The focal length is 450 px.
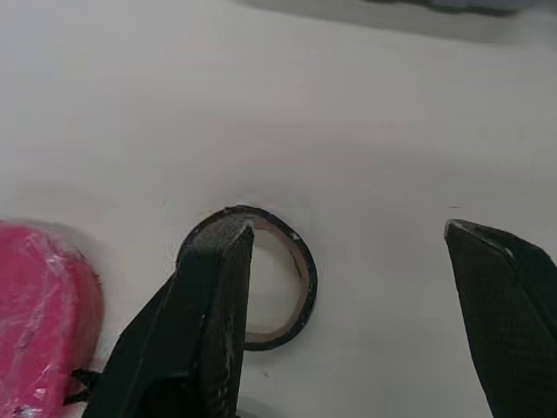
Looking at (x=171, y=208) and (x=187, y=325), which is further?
(x=171, y=208)

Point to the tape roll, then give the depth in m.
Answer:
(307,281), 0.135 m

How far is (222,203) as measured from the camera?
5.93 inches

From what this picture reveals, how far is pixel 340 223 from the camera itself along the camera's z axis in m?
0.143

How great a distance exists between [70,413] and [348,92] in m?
0.135

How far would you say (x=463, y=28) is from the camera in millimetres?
159

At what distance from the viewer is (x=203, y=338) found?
0.063 meters

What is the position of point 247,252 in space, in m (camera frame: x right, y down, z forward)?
(-0.007, 0.010, 0.106)

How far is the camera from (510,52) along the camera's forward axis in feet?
0.512

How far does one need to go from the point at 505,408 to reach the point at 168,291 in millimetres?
58

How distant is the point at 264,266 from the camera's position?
0.469 feet

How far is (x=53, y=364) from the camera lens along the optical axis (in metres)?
0.130

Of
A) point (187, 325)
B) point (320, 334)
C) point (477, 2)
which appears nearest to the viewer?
point (187, 325)

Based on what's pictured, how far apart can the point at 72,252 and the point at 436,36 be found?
14.5cm

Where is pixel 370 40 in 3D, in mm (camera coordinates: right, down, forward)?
(34, -62, 161)

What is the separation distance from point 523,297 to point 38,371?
12.5 centimetres

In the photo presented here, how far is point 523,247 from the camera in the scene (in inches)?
2.93

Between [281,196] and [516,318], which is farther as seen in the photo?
[281,196]
